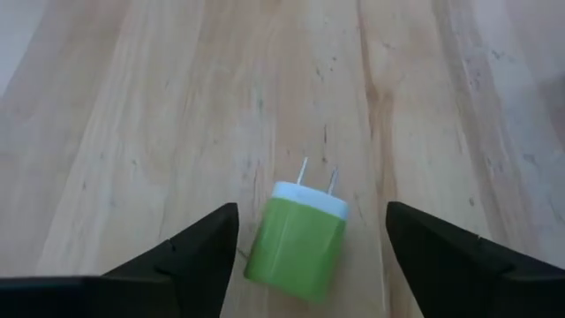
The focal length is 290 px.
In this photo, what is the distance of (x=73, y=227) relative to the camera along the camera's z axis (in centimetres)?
11.9

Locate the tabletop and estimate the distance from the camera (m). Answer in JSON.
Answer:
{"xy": [177, 105], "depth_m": 0.143}

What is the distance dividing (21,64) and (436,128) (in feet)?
0.72

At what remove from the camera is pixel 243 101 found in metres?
0.14

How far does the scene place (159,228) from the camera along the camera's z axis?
0.12 meters

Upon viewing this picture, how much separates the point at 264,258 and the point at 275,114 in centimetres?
7.5

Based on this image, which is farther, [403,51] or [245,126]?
[403,51]

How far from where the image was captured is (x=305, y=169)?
13.1 centimetres

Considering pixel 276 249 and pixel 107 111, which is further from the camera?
pixel 107 111

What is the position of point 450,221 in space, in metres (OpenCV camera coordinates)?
(0.072, 0.026, 0.123)

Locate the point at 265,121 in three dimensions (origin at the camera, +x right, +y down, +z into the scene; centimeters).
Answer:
(-1.0, -2.0, 14.1)

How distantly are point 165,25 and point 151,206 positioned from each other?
10.8 cm

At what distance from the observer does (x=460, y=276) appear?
68mm

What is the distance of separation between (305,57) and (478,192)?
4.27 inches

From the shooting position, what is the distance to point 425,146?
0.450 feet

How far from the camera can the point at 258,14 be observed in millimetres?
169

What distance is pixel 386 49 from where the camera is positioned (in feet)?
0.53

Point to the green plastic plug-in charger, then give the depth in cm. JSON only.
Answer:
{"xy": [296, 240], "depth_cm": 9.2}
